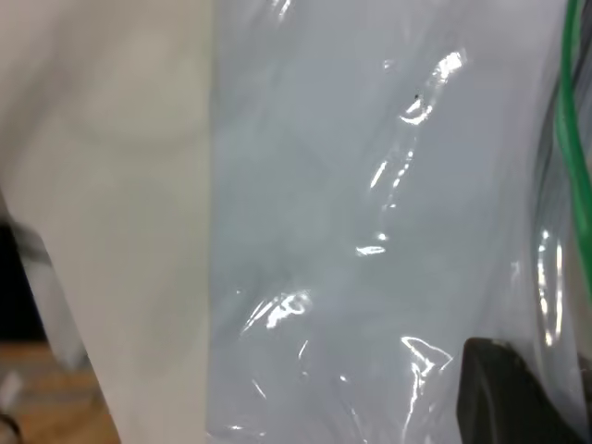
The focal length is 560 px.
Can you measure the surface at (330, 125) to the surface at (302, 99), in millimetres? Roughly 25 mm
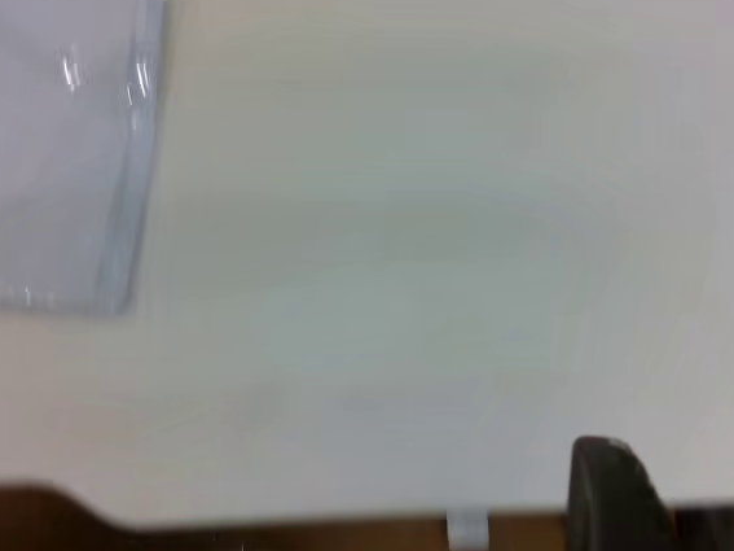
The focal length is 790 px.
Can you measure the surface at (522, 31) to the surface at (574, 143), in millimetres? Roughly 83 mm
